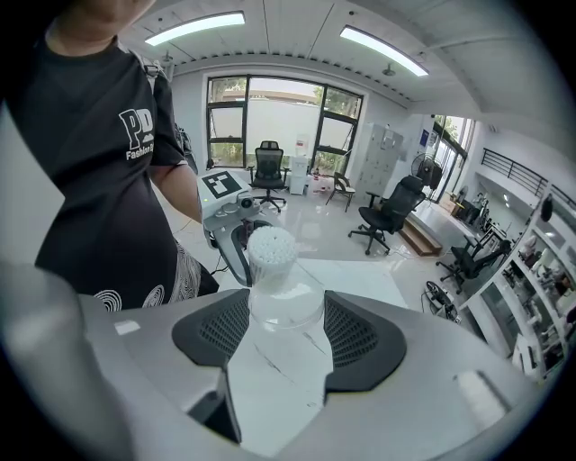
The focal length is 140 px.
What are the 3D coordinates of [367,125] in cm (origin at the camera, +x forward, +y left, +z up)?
(229.0, -169.3, 217.1)

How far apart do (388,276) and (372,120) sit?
11.793ft

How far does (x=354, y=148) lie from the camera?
9.484 ft

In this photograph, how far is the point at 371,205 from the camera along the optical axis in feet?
6.290

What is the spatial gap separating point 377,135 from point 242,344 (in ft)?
11.645

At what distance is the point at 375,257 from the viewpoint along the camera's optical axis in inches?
66.08

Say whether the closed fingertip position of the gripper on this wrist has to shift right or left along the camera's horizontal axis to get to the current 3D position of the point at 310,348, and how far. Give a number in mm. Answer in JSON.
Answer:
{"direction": "right", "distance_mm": 64}

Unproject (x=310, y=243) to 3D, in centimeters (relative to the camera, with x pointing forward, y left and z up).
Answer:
(181.4, -29.7, -23.4)

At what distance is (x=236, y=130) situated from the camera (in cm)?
271.4

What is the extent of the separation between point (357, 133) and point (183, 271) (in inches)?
152.50

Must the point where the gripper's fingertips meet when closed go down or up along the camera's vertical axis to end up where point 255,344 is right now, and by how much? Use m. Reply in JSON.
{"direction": "down", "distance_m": 0.263}

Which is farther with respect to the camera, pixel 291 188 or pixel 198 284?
pixel 291 188

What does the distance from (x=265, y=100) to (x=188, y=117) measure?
181.6 centimetres

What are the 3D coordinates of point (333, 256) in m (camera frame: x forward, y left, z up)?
(1.658, -0.564, -0.380)

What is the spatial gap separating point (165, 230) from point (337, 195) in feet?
11.644

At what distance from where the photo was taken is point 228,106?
7.671ft

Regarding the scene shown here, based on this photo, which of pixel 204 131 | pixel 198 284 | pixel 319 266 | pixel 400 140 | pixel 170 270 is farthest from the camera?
pixel 204 131

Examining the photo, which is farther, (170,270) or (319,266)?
(319,266)

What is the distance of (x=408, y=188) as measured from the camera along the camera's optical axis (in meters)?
1.569

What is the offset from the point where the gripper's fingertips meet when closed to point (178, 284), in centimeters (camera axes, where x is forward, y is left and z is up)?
(14.8, 25.4, -8.6)

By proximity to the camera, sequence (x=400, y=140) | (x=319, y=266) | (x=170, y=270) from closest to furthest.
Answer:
(x=170, y=270) < (x=319, y=266) < (x=400, y=140)

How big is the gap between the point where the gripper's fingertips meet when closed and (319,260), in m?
0.486

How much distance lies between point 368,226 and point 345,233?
24.95 inches

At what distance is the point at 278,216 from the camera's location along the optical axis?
7.458 ft

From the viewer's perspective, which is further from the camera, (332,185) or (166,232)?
(332,185)

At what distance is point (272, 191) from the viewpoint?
311.2 centimetres

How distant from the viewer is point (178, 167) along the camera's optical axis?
0.920 ft
